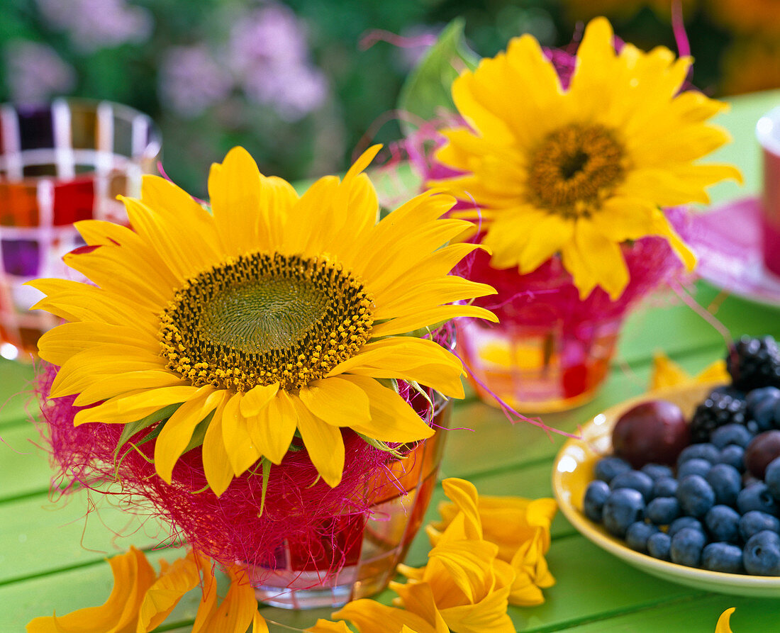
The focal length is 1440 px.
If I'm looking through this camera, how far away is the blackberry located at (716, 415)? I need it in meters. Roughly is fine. Approx. 0.50 m
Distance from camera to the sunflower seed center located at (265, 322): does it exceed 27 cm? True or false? True
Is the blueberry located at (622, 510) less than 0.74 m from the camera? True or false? True
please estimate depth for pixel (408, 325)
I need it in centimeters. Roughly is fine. Approx. 42 cm
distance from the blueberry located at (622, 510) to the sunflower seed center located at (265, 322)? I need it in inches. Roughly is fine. Approx. 5 in
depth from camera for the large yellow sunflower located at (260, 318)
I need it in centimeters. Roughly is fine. Approx. 44 cm
